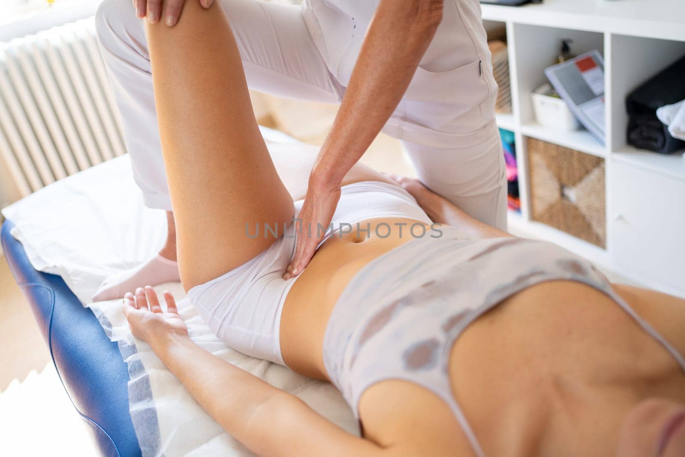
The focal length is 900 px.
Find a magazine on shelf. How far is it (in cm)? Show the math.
Location: (582, 89)
Edges: (571, 59), (603, 144)
Size in the image = √((603 − 571)² + (144 − 59)²) = 91 px
Actual size ≈ 26.2 cm
Distance from the camera = focal length × actual size / size in the image = 900 × 26.2 / 91 = 259.1 cm
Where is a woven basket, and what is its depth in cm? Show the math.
Location: (568, 190)
Edges: (531, 138), (603, 246)
Size in the image = √((603 − 531)² + (246 − 138)²) = 130 px
Actual size ≈ 39.1 cm
Distance from the camera = focal length × actual size / size in the image = 900 × 39.1 / 130 = 270.7 cm
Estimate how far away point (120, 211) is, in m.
2.512
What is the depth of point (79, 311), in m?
2.164
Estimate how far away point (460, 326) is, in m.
1.500
